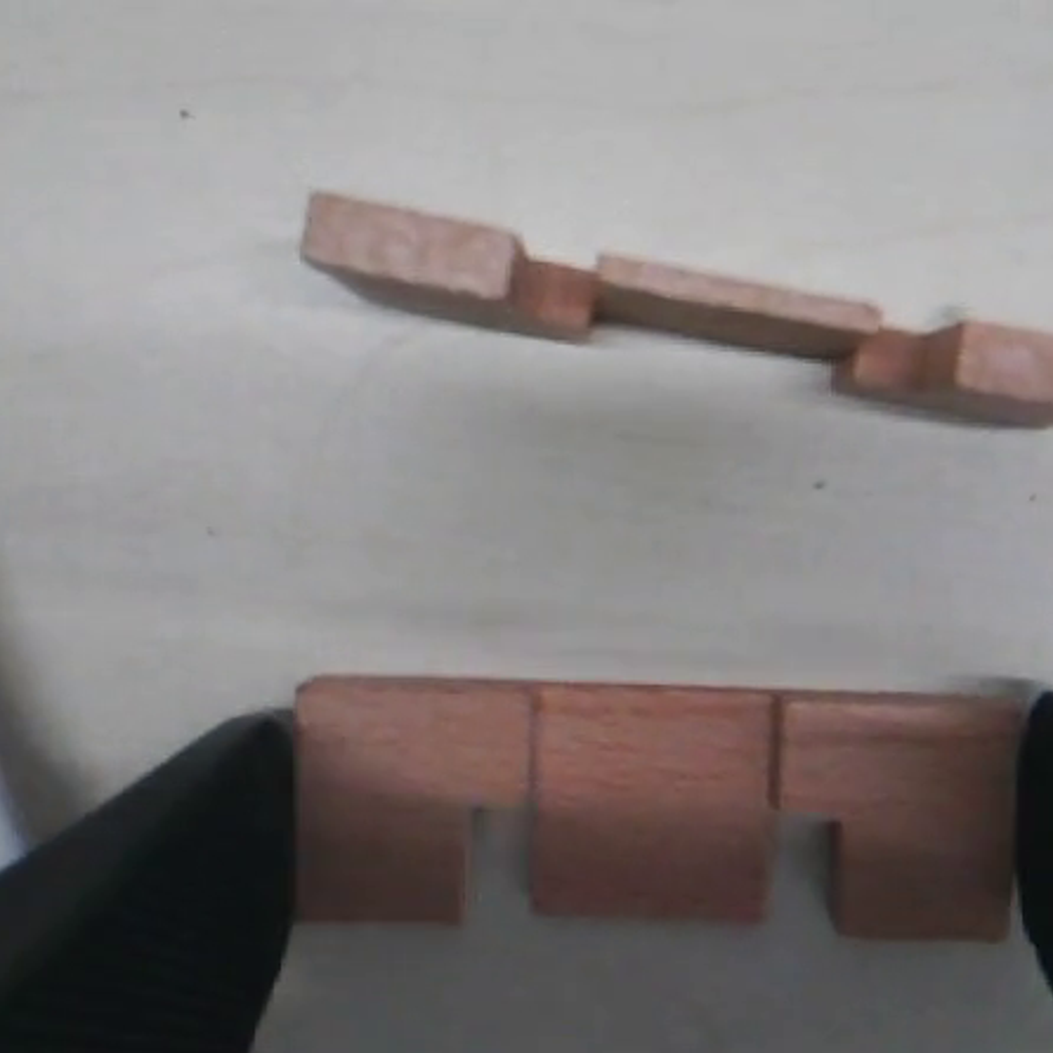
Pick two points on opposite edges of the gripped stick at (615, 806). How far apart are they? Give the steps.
True span: about 7.2 cm
Edge pixels: (300, 796), (1010, 820)
Span in the image = sqrt((1010 - 300)^2 + (820 - 796)^2) = 710 px
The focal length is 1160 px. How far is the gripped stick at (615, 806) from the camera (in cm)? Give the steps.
Depth = focal length * true span / span in the image = 1160 * 7.2 / 710 = 11.8 cm
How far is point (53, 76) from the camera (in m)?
0.12
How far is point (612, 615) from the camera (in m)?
0.13
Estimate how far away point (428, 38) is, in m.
0.12
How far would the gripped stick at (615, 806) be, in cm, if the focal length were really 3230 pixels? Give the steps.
Depth = focal length * true span / span in the image = 3230 * 7.2 / 710 = 32.8 cm
